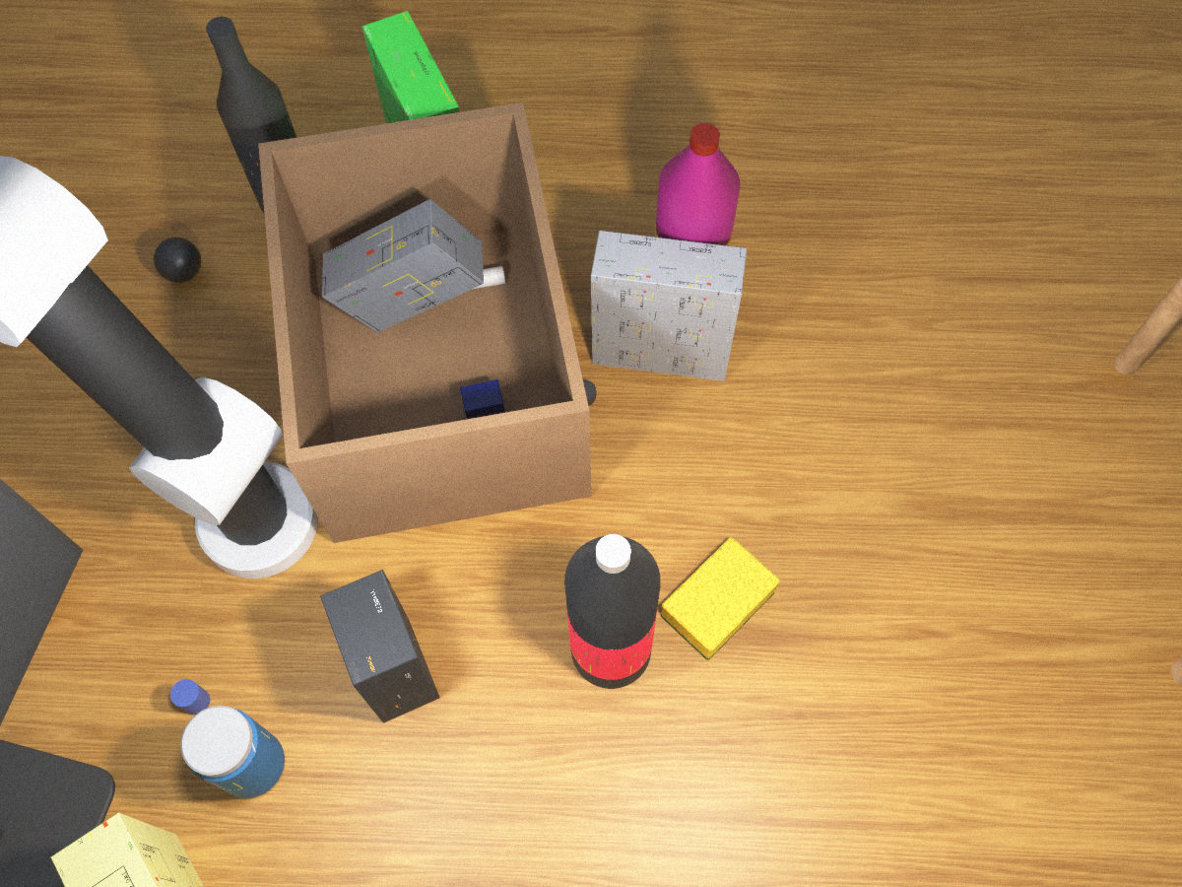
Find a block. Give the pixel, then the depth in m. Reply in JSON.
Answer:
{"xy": [483, 399], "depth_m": 1.352}

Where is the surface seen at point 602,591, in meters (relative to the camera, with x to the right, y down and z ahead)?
(0.010, 0.130, 1.020)

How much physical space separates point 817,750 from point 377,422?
0.627 m

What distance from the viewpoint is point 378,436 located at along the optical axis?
1.142 meters

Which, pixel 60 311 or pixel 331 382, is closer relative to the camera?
pixel 60 311

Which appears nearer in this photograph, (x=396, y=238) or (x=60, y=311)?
(x=60, y=311)

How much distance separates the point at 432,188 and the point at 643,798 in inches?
29.38

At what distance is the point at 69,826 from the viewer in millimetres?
1189

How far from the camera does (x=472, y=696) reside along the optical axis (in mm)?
1252

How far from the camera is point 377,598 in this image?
112.5cm

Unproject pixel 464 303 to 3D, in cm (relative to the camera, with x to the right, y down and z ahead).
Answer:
(-15.9, -17.7, 146.2)

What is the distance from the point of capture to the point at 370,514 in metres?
1.278

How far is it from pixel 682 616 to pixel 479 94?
0.803m

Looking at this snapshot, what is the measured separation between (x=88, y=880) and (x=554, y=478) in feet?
1.939

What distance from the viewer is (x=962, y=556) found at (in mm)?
1315

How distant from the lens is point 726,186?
4.025 ft

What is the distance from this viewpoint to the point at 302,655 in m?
1.273
